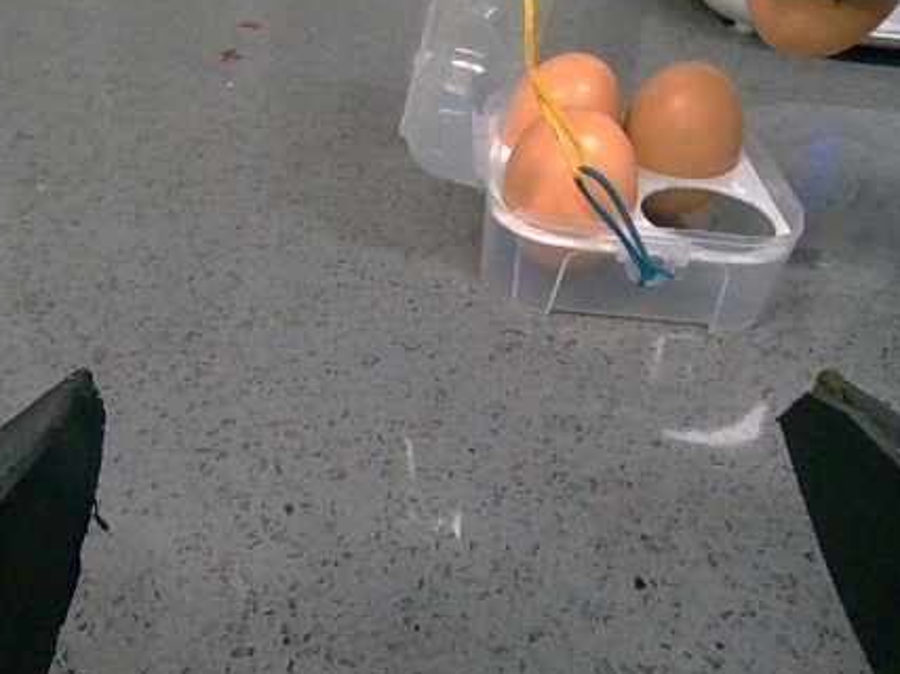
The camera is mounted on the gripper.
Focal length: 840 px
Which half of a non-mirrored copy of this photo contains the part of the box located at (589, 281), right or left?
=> right
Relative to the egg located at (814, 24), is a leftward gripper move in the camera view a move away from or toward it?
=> away from
